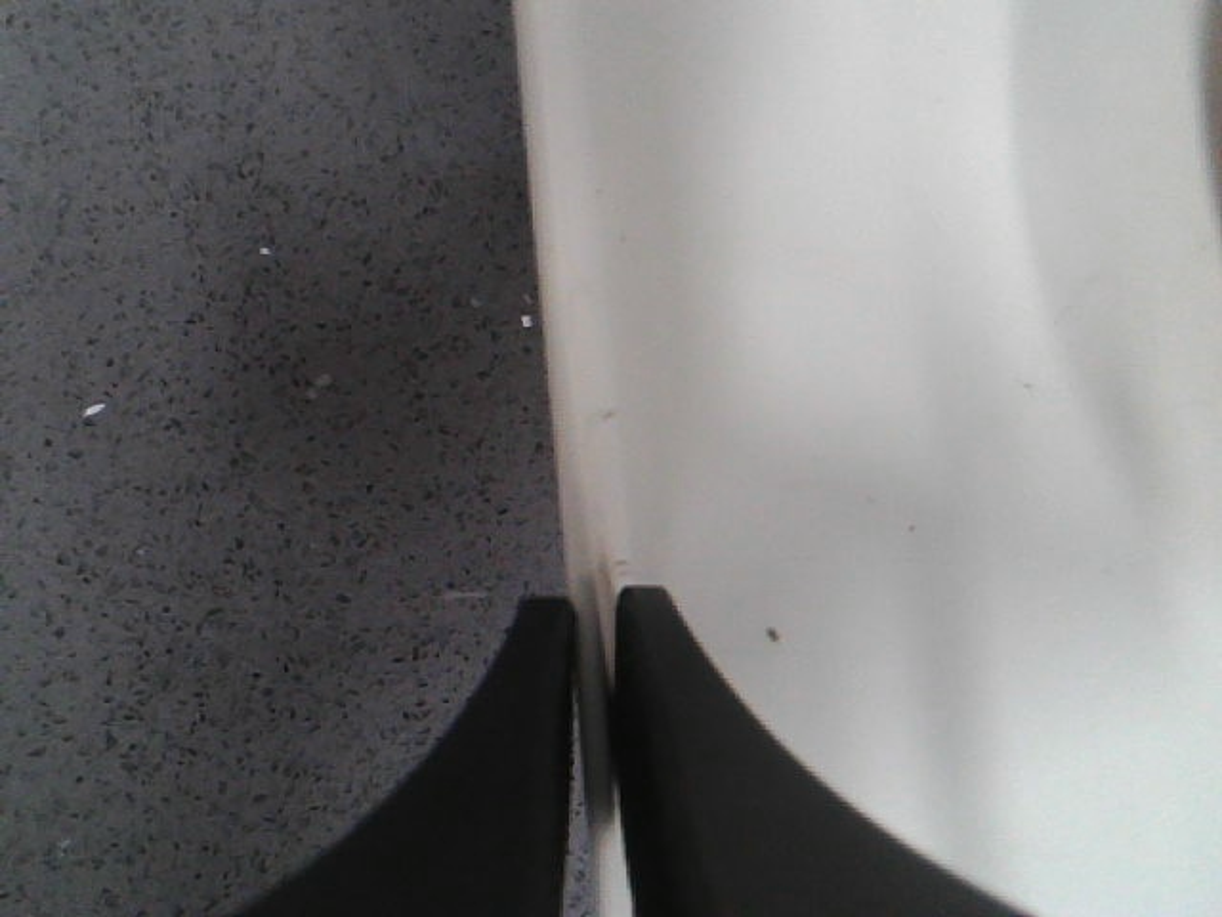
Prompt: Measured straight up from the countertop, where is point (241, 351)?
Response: 0.0 centimetres.

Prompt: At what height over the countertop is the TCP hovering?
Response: 11.7 centimetres.

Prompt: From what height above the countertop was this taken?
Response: 24.1 centimetres.

